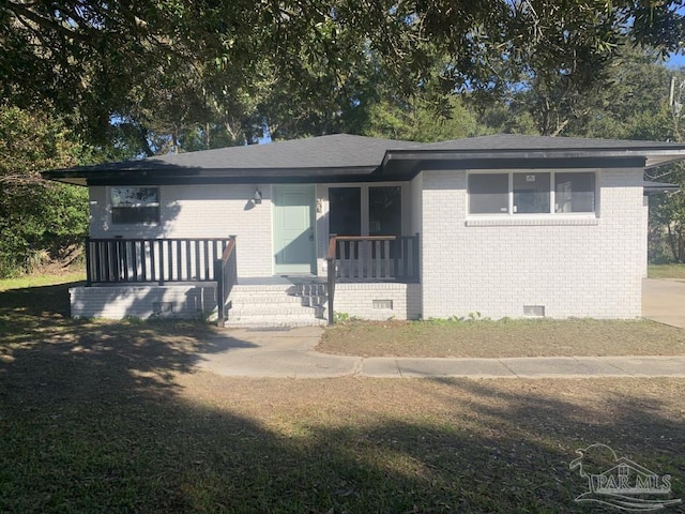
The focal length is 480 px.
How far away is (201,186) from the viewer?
11078 millimetres

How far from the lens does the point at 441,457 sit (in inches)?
140

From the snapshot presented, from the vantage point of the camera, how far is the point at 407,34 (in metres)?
5.71

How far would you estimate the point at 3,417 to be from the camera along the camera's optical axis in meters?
4.34

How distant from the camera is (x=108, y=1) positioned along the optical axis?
5223mm

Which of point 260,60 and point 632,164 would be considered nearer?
point 260,60

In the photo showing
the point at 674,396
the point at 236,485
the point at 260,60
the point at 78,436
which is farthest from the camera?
the point at 260,60

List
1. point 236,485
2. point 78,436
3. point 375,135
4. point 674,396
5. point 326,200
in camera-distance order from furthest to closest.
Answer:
point 375,135 → point 326,200 → point 674,396 → point 78,436 → point 236,485

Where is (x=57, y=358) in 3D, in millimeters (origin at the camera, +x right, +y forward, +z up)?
(-3849, 6504, -1365)

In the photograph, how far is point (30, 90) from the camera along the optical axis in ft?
22.6

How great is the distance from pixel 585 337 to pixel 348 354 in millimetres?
3797

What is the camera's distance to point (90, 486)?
3.16 meters

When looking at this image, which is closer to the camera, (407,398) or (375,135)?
(407,398)

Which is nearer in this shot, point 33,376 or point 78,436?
point 78,436

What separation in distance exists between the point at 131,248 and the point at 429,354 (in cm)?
685

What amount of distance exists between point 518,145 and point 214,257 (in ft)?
20.6

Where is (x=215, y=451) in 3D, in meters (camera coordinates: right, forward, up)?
(-0.97, 3.70, -1.49)

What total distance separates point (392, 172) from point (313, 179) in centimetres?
185

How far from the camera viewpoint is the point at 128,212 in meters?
11.2

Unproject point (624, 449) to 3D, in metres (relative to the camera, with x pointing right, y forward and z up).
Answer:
(2.15, 3.68, -1.47)

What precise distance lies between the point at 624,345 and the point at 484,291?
8.49 ft

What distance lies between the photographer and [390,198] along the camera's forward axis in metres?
11.5

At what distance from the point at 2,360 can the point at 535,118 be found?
29.7 metres
